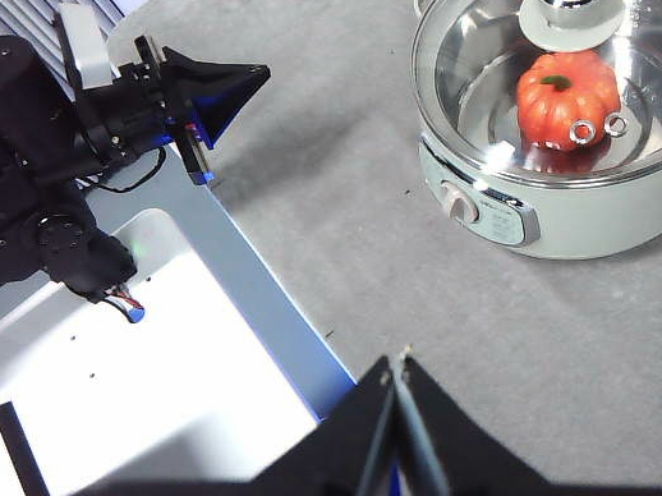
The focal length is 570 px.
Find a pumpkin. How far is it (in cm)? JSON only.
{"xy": [566, 93], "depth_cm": 43.9}
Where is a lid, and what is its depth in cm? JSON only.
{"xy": [640, 45], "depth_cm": 48.6}
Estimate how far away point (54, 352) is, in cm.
57.5
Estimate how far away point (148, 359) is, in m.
0.55
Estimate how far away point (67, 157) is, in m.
0.43
